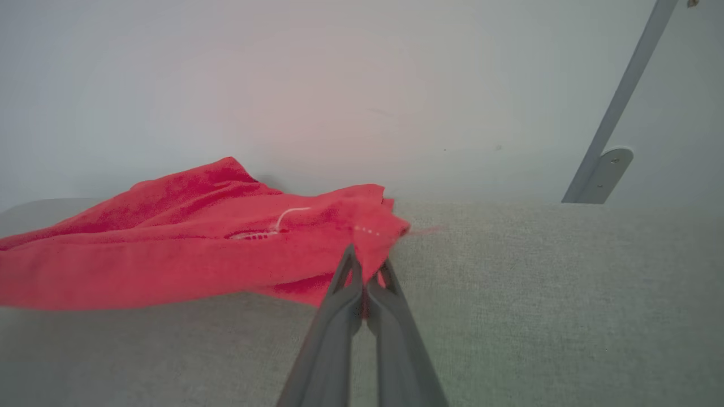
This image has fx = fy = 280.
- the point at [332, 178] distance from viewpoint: 43.9 centimetres
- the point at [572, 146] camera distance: 36.4 centimetres
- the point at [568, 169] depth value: 39.1 centimetres
